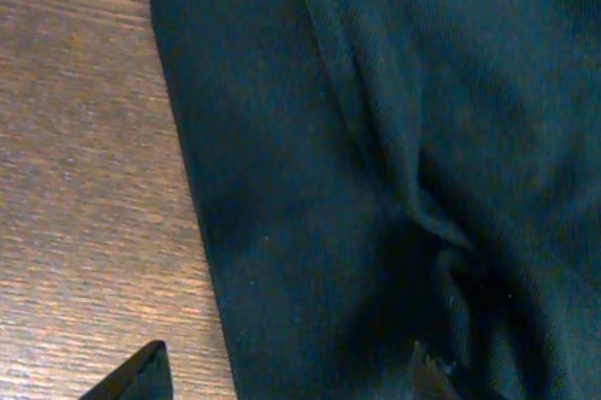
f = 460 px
Question: vertical gripper-frame offset to the black fabric at column 458, row 107?
A) up by 3cm
B) down by 3cm
Answer: A

Question: I need to line up with the black fabric at column 458, row 107. How far sideways?
A) left by 5cm
B) right by 5cm
Answer: B

Question: Ignoring left-right and up-down, how far ahead of the fingers along the gripper's pointing direction is the black fabric at column 458, row 107?
A) 13cm
B) 4cm
C) 8cm
D) 23cm
Answer: C

